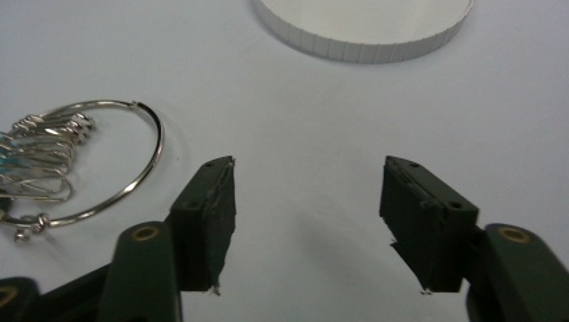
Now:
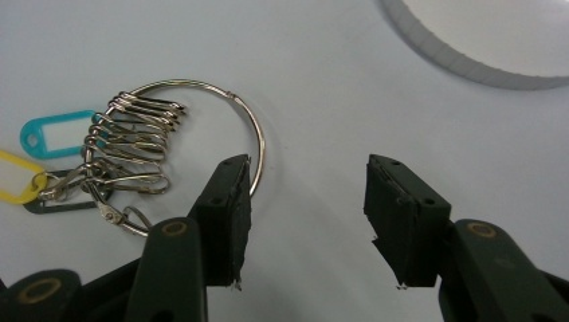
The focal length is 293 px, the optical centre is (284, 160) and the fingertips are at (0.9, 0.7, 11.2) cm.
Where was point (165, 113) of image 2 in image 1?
[70, 123]
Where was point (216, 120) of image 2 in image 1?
[123, 129]
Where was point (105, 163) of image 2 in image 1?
[3, 178]
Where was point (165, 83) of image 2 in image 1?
[72, 106]
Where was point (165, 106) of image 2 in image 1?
[70, 120]
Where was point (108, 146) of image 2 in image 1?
[9, 161]
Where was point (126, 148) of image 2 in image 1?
[30, 161]
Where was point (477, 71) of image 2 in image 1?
[364, 53]
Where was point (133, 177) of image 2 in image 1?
[36, 188]
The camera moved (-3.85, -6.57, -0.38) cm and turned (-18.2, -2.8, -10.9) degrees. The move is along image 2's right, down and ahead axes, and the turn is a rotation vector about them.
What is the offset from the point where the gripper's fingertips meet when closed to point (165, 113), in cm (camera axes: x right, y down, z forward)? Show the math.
Same point in image 1: (70, 123)
Lens distortion: small
Corrected for the turn = (70, 123) rotated by (18.2, 2.8, 10.9) degrees = (88, -19)
Shift in y = -19 - 113 = -132 px
Pixels from centre = -19 - 160 = -179 px
Depth = (focal length * move down - pixels from centre * move ahead) / shift = (293 * (-6.57) - (-179) * (-0.38)) / (-132) = (-1925.01 - 68.02) / (-132) = -1993.03 / (-132) = 15.1 cm
Right of the camera = (x - centre x) * depth / focal length = (165 - 284) * 15.1 / 293 = -6.1 cm
Down from the camera = (y - centre y) * depth / focal length = (113 - 160) * 15.1 / 293 = -2.4 cm
Offset = (right, down, depth) - fingertips = (-6.1, -2.4, 15.1) - (0.9, 0.7, 11.2) = (-7.0, -3.1, 3.9) cm
Between the fingers? no
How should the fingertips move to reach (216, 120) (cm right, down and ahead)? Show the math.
Same point in image 1: (123, 129)
Lens distortion: small
Corrected for the turn = (123, 129) rotated by (18.2, 2.8, 10.9) degrees = (144, -2)
Shift in y = -2 - 120 = -122 px
Pixels from centre = -2 - 160 = -162 px
Depth = (focal length * move down - pixels from centre * move ahead) / shift = (293 * (-6.57) - (-162) * (-0.38)) / (-122) = (-1925.01 - 61.56) / (-122) = -1986.57 / (-122) = 16.3 cm
Right of the camera = (x - centre x) * depth / focal length = (216 - 284) * 16.3 / 293 = -3.8 cm
Down from the camera = (y - centre y) * depth / focal length = (120 - 160) * 16.3 / 293 = -2.2 cm
Offset = (right, down, depth) - fingertips = (-3.8, -2.2, 16.3) - (0.9, 0.7, 11.2) = (-4.7, -2.9, 5.1) cm
Between the fingers? no
